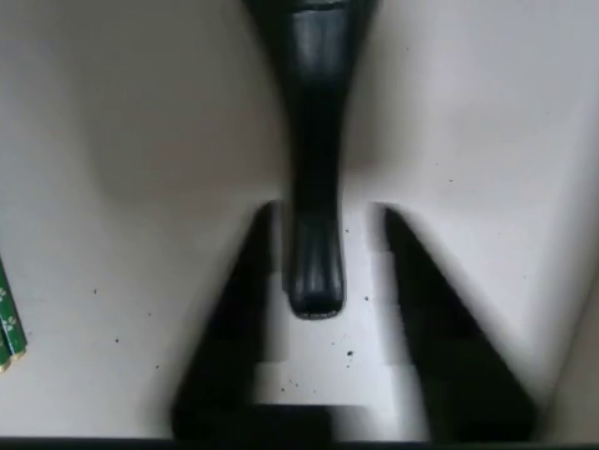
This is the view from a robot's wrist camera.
depth of the black spoon at (315,186)

Approx. 11.8 cm

Compute the depth of the surface at (548,206) in camera coordinates.

Approx. 16.3 cm

Give me the range from the camera to the surface at (552,374).

Approx. 20.3 cm

For the log: distance between the black spoon at (315,186) and the surface at (479,195)?

Approx. 7.6 cm

